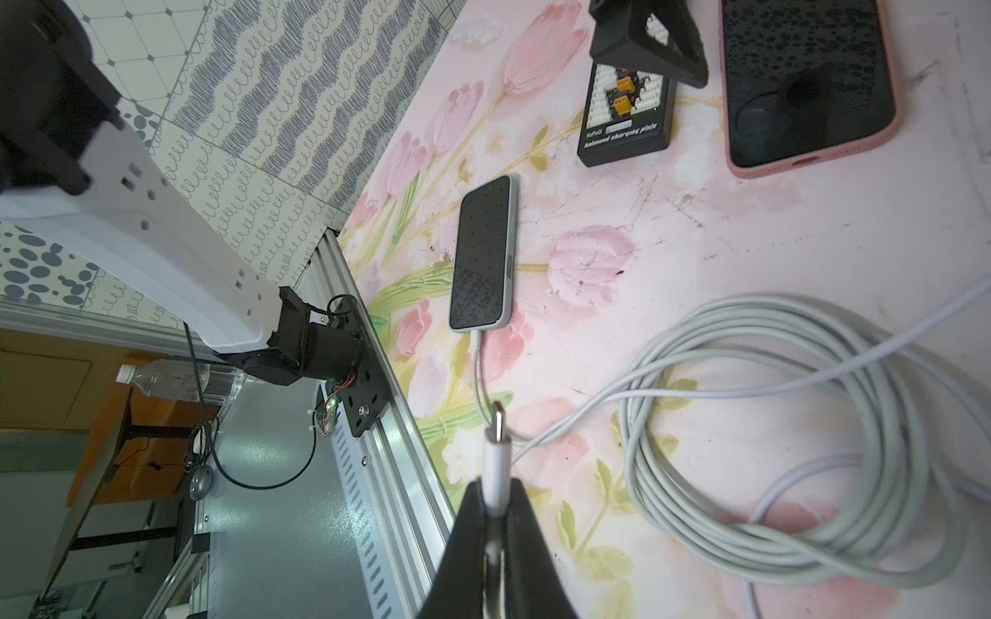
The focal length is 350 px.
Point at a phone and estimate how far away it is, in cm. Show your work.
Pixel: (486, 220)
Edges: (479, 330), (487, 183)
Size in the image = √((487 − 479)² + (330 − 183)²) = 147 px
Physical size ≈ 15.0 cm
Distance = focal length × physical size ÷ size in the image = 350 × 15.0 ÷ 147 = 35.7 cm
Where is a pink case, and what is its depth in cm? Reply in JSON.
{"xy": [868, 143], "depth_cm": 18.2}
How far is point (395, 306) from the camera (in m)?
0.444
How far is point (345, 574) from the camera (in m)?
0.362
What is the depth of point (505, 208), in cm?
34.4
